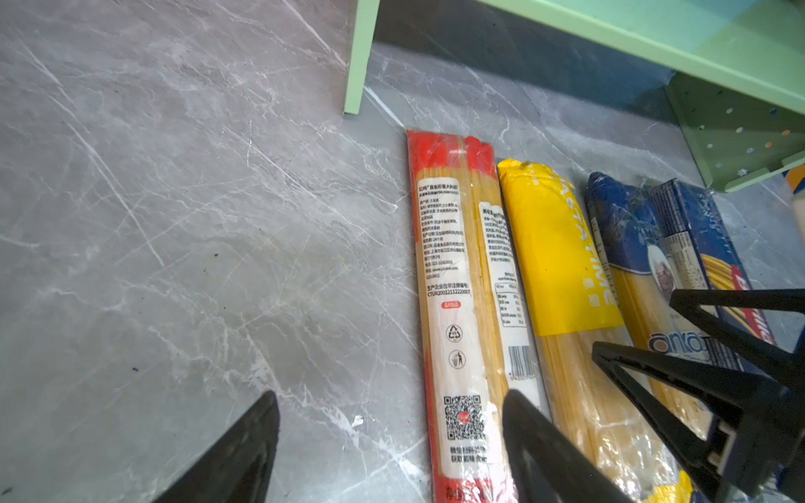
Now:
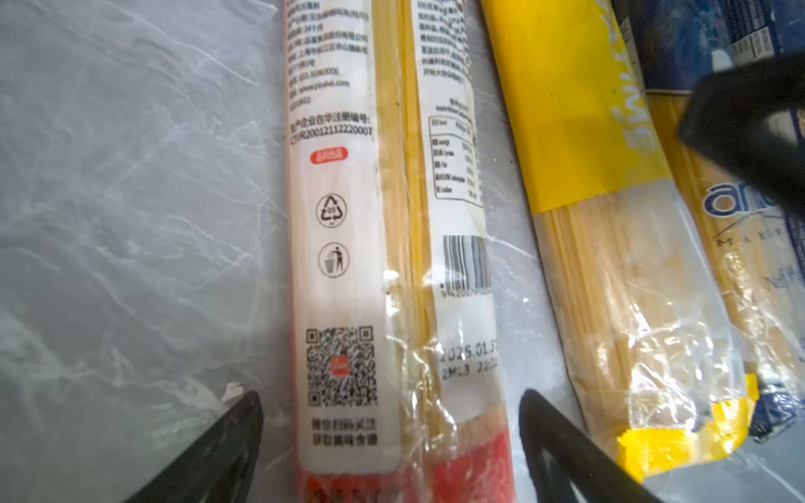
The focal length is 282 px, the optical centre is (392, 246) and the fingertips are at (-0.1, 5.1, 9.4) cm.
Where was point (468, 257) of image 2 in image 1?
[521, 358]
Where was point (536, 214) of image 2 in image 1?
[537, 336]
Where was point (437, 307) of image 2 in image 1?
[509, 385]
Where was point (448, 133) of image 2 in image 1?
[505, 291]
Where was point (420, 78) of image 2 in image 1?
[489, 262]
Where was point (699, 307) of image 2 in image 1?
[639, 413]
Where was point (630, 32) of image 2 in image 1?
[597, 226]
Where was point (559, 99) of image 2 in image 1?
[550, 272]
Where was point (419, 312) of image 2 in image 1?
[500, 388]
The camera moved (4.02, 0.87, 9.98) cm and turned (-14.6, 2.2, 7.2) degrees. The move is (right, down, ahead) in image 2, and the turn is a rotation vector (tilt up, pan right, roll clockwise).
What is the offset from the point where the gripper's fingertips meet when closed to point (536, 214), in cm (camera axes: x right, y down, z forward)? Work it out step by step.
Match in image 1: (537, 336)
Lens distortion: small, but non-square pixels can throw off triangulation
Depth ≈ 14.3 cm
Right of the camera = (x - centre x) × depth / focal length = (536 - 392) × 14.3 / 282 = 7.3 cm
Down from the camera = (y - centre y) × depth / focal length = (214 - 246) × 14.3 / 282 = -1.6 cm
From the fingertips = (right, down, depth) - fingertips = (7.3, -1.6, 14.3) - (-0.1, 5.1, 9.4) = (7.4, -6.7, 4.9) cm
Between the fingers? no
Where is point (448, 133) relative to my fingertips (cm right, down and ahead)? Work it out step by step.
Match in image 1: (505, 291)
Lens distortion: small, but non-square pixels can throw off triangulation
Depth ≈ 10.6 cm
Right of the camera ≈ 2.1 cm
Down from the camera ≈ -4.0 cm
From the fingertips = (right, down, depth) - fingertips = (2.1, -4.0, 10.6) - (-0.1, 5.1, 9.4) = (2.2, -9.1, 1.2) cm
Between the fingers? no
